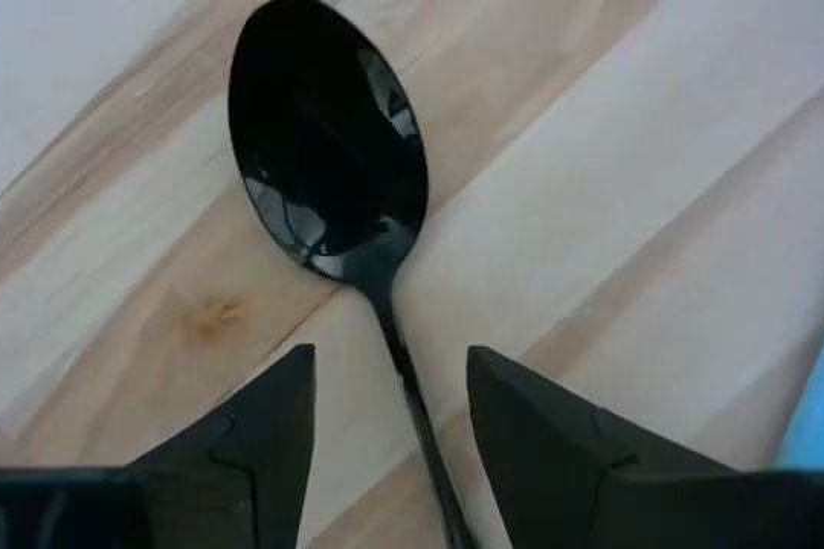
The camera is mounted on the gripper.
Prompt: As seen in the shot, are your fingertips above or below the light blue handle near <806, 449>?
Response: Above.

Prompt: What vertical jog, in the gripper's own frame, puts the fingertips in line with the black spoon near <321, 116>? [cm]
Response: 5.1 centimeters up.

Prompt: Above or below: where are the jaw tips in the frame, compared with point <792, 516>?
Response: Above.

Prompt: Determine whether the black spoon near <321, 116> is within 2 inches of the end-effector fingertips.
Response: No.

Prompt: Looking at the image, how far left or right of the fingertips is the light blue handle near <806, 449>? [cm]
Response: 10.9 centimeters right.

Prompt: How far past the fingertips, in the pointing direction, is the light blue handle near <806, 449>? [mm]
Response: 9 millimeters.

